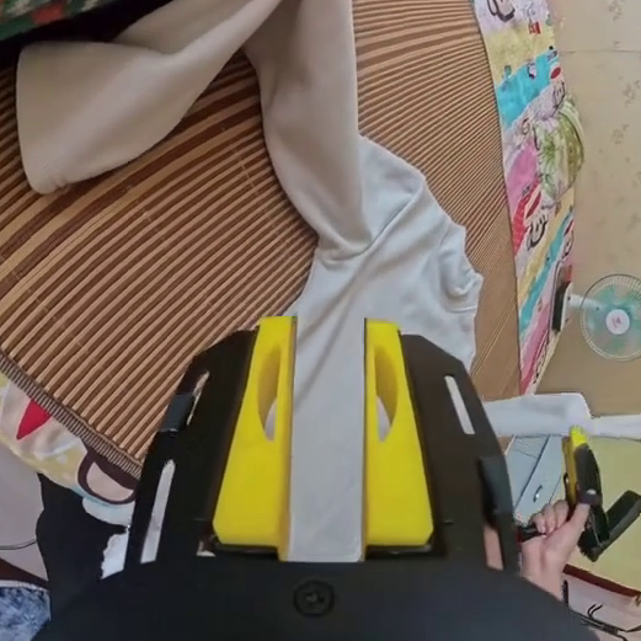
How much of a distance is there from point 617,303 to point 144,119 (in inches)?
66.53

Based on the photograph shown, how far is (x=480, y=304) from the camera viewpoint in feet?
2.408

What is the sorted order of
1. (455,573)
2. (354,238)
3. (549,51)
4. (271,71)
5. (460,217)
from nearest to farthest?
(455,573) → (271,71) → (354,238) → (460,217) → (549,51)

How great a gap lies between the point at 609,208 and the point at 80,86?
1.782 metres

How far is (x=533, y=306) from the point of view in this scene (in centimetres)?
109.4

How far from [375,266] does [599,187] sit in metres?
1.427

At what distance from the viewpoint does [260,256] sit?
33.6cm

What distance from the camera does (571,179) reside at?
1010 mm

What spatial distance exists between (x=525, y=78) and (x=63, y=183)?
3.549 feet

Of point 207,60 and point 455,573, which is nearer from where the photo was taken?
point 455,573

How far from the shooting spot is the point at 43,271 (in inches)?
8.26

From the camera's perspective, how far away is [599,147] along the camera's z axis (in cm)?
103.9

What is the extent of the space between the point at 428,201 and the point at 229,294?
0.338 meters

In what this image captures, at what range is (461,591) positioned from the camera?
4.5cm

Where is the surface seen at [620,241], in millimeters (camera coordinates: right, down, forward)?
(1374, -369, 1215)

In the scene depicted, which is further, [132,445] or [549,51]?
[549,51]

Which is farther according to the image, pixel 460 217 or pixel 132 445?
pixel 460 217

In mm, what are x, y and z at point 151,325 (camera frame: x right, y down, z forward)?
(-145, 4, 280)

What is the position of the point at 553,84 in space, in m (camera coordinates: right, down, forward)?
(0.809, -0.834, 0.887)

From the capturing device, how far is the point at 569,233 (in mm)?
1303

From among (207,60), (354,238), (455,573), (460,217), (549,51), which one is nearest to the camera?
(455,573)

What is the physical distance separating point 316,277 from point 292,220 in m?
0.067

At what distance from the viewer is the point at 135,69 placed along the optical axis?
164 millimetres
